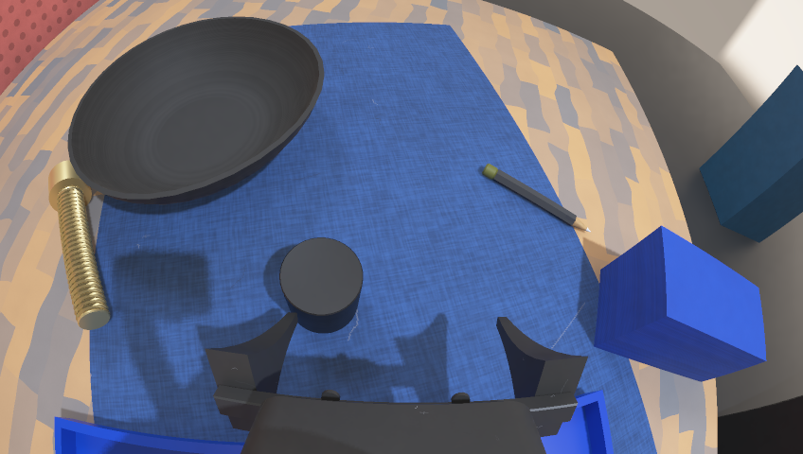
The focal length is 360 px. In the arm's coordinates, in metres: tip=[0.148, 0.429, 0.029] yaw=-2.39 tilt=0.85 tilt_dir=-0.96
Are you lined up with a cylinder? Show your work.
Cylinder: at (322, 284)
Where the gripper would land if it went straight down: (385, 338)
Gap right in the picture ≈ -0.032 m
Gap up in the picture ≈ 0.013 m
Picture right, in the arm's axes = (cos(yaw), sin(yaw)) = (cos(-2.39), sin(-2.39)) = (-0.731, -0.683)
Picture up, in the arm's axes = (-sin(yaw), cos(yaw)) = (0.683, -0.731)
Move = gap right * picture right + gap up * picture up = -0.032 * (-0.731, -0.683) + 0.013 * (0.683, -0.731) = (0.032, 0.012) m
New position = tip + move = (0.148, 0.429) + (0.032, 0.012) = (0.180, 0.441) m
Length of the move = sqrt(0.032^2 + 0.012^2) = 0.034 m
Lined up (within 0.02 m)? 0.034 >= 0.02, so no
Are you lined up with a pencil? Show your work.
Pencil: at (533, 197)
Where the gripper would land if it went straight down: (385, 338)
Gap right in the picture ≈ 0.092 m
Gap up in the picture ≈ 0.093 m
Picture right, in the arm's axes = (cos(yaw), sin(yaw)) = (cos(-2.39), sin(-2.39)) = (-0.731, -0.683)
Picture up, in the arm's axes = (-sin(yaw), cos(yaw)) = (0.683, -0.731)
Move = gap right * picture right + gap up * picture up = 0.092 * (-0.731, -0.683) + 0.093 * (0.683, -0.731) = (-0.004, -0.131) m
New position = tip + move = (0.148, 0.429) + (-0.004, -0.131) = (0.144, 0.298) m
Length of the move = sqrt((-0.004)^2 + (-0.131)^2) = 0.131 m
Lined up (within 0.02 m)? 0.131 >= 0.02, so no
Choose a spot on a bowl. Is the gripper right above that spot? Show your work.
Bowl: at (194, 110)
Where the gripper would land if it went straight down: (385, 338)
Gap right in the picture ≈ -0.146 m
Gap up in the picture ≈ 0.140 m
Picture right, in the arm's axes = (cos(yaw), sin(yaw)) = (cos(-2.39), sin(-2.39)) = (-0.731, -0.683)
Picture up, in the arm's axes = (-sin(yaw), cos(yaw)) = (0.683, -0.731)
Move = gap right * picture right + gap up * picture up = -0.146 * (-0.731, -0.683) + 0.140 * (0.683, -0.731) = (0.202, -0.003) m
New position = tip + move = (0.148, 0.429) + (0.202, -0.003) = (0.350, 0.426) m
Length of the move = sqrt(0.202^2 + (-0.003)^2) = 0.202 m
Lined up (within 0.02 m)? 0.202 >= 0.02, so no
